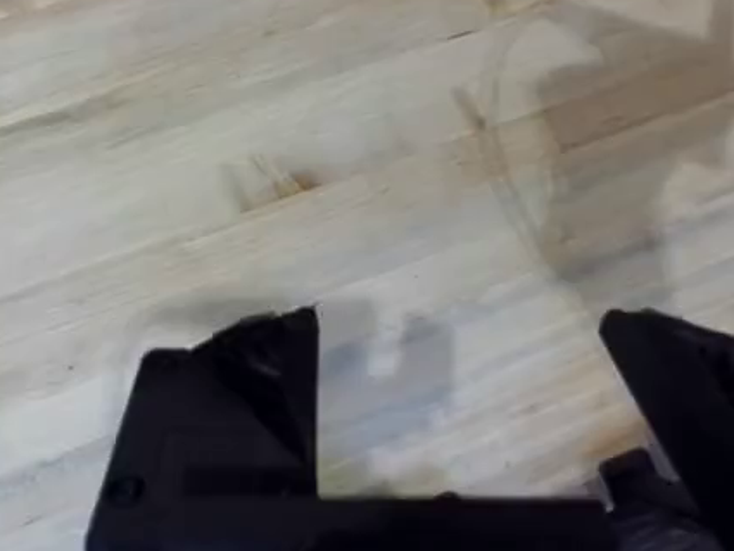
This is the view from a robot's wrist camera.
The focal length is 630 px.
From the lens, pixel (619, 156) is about 609 mm away.
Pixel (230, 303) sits 532 mm from the camera.
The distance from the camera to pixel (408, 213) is 567 mm.
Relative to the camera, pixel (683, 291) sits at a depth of 606 mm.
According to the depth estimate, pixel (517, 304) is 577 mm from the camera.
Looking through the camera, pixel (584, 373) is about 582 mm away.
